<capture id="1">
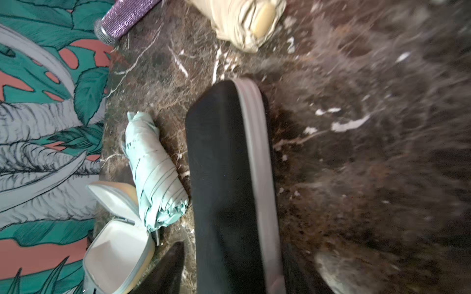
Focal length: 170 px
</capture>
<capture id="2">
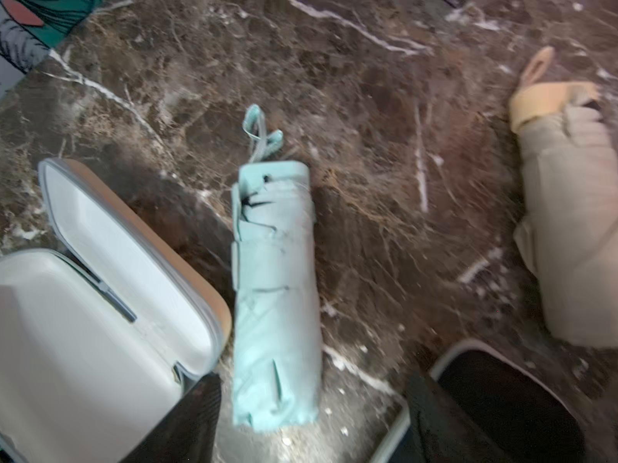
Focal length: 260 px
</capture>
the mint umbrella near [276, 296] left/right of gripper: left
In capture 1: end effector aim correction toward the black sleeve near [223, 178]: left by 7mm; up by 26mm
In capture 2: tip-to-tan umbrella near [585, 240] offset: right by 161mm; up by 19mm; forward by 76mm
